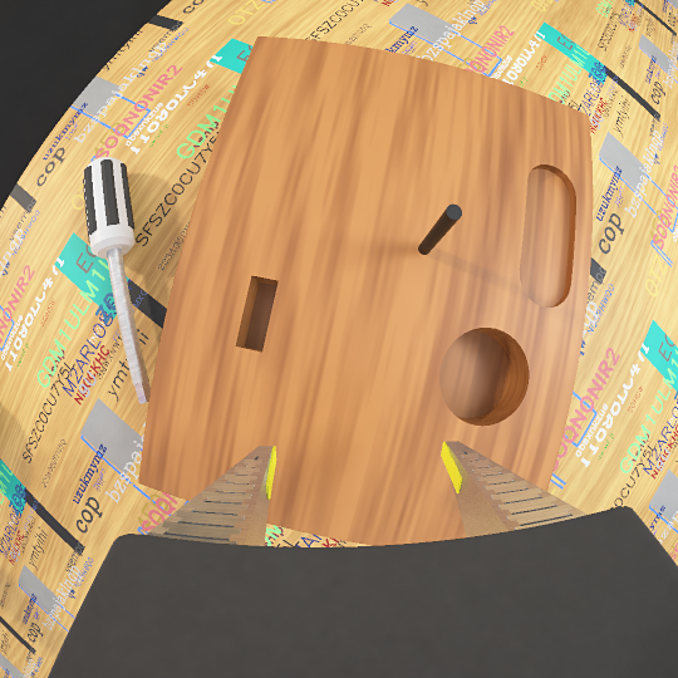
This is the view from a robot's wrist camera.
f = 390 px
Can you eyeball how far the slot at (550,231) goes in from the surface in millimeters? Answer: 5
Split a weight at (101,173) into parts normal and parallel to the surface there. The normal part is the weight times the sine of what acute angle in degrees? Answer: 81
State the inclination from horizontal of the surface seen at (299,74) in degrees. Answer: 0
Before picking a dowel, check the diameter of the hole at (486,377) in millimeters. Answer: 39
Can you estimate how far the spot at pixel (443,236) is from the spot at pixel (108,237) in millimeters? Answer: 160
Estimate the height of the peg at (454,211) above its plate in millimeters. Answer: 42
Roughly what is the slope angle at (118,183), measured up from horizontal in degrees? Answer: 68
